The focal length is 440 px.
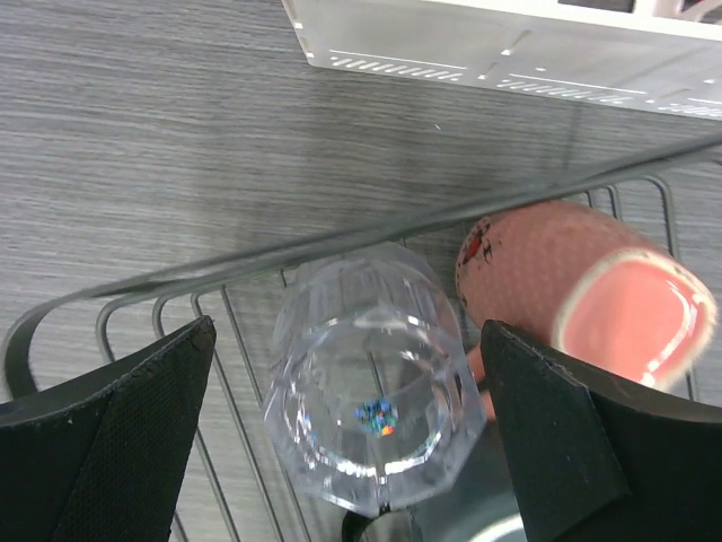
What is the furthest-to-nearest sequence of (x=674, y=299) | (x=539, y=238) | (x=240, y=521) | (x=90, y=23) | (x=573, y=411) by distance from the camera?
(x=240, y=521) > (x=90, y=23) > (x=539, y=238) > (x=674, y=299) > (x=573, y=411)

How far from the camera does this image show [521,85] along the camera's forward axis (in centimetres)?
20.6

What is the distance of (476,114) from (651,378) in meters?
0.146

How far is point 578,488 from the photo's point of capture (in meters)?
0.088

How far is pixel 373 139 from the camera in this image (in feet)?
0.729

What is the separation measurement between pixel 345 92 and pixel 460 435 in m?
0.167

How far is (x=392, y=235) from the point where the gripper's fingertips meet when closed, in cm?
8.7

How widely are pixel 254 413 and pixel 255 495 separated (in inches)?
2.05

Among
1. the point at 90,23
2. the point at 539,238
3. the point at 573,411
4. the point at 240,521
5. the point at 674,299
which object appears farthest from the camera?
the point at 240,521

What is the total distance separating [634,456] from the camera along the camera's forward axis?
0.071m

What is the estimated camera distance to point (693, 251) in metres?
0.230

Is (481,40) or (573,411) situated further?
(481,40)

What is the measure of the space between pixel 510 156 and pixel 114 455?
0.680ft

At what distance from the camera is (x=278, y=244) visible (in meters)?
0.232

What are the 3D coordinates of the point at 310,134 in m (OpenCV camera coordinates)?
(-0.026, -0.070, 0.222)

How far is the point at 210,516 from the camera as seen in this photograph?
0.861ft

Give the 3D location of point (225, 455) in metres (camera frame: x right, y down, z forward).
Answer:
(-0.079, 0.105, 0.255)

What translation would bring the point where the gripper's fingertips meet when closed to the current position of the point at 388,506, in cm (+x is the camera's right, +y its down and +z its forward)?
(1.2, 5.4, -1.2)

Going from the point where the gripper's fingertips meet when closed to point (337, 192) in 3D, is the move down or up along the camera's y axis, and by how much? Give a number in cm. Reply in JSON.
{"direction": "up", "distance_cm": 6.0}

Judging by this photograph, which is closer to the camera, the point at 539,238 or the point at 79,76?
the point at 539,238

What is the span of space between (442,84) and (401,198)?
59mm

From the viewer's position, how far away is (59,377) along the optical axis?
248 millimetres

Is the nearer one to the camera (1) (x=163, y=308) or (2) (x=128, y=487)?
(2) (x=128, y=487)

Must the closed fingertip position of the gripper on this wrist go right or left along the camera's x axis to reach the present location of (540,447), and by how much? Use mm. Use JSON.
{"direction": "right", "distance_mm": 46}

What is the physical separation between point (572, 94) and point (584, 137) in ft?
0.079

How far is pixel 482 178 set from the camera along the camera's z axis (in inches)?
8.86

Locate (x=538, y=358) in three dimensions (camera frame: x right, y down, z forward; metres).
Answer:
(0.043, 0.021, 0.107)
